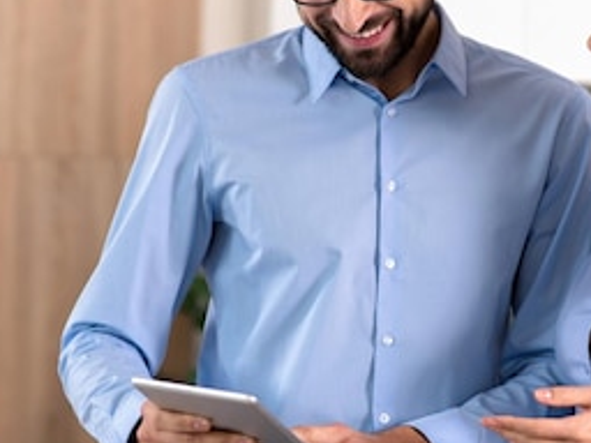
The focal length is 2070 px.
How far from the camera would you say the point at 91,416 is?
2145mm

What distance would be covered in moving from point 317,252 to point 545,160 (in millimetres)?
278

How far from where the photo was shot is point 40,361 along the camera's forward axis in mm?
4766

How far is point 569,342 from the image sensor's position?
2.09 metres

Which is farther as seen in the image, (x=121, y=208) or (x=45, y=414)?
(x=45, y=414)

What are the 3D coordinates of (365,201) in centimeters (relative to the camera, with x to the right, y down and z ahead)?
(7, -2, 217)

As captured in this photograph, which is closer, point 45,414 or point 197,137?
point 197,137

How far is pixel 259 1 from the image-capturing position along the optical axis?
16.7ft

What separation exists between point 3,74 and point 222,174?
262 cm

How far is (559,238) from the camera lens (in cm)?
224

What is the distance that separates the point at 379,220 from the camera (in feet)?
7.12

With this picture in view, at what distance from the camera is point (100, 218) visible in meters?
4.84

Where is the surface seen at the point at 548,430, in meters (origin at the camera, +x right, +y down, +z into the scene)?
(0.23, 0.19, 1.85)

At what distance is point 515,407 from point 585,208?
249mm

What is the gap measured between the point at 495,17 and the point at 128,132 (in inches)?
42.2

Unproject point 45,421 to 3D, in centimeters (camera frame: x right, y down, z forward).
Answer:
(-58, 46, 479)

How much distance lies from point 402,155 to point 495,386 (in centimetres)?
27

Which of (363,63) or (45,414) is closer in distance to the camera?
(363,63)

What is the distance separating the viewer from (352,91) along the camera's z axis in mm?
2210

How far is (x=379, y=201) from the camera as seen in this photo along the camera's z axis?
2174mm

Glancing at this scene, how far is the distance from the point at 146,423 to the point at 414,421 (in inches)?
11.6
